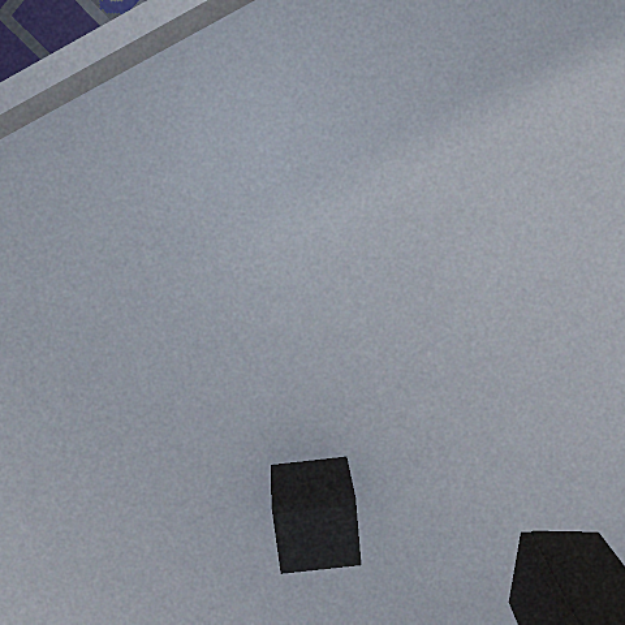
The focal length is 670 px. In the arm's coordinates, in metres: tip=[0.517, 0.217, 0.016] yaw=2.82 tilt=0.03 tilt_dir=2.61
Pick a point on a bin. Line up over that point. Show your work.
Bin: pixel (292, 311)
Going straight down, the gripper lands at: (233, 318)
Error right in the image ≈ 0.016 m
Error up in the image ≈ 0.002 m
Image right, in the arm's axes = (cos(yaw), sin(yaw)) = (cos(2.82), sin(2.82)) = (-0.949, 0.316)
Image up, in the arm's axes = (-sin(yaw), cos(yaw)) = (-0.316, -0.949)
Move = error right × image right + error up × image up = 0.016 × (-0.949, 0.316) + 0.002 × (-0.316, -0.949) = (-0.016, 0.003) m
Goal = tip + move = (0.517, 0.217) + (-0.016, 0.003) = (0.501, 0.220) m
Distance to move = √((-0.016)² + 0.003²) = 0.016 m
Lined up before moving (within 0.02 m)? 0.016 < 0.02, so yes
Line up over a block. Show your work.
Block: pixel (314, 514)
Going straight down, the gripper lands at: (233, 318)
Error right in the image ≈ 0.023 m
Error up in the image ≈ -0.049 m
Image right, in the arm's axes = (cos(yaw), sin(yaw)) = (cos(2.82), sin(2.82)) = (-0.949, 0.316)
Image up, in the arm's axes = (-sin(yaw), cos(yaw)) = (-0.316, -0.949)
Move = error right × image right + error up × image up = 0.023 × (-0.949, 0.316) + (-0.049) × (-0.316, -0.949) = (-0.006, 0.054) m
Goal = tip + move = (0.517, 0.217) + (-0.006, 0.054) = (0.511, 0.271) m
Distance to move = √((-0.006)² + 0.054²) = 0.054 m
Lined up before moving (within 0.02 m)? 0.054 ≥ 0.02, so no
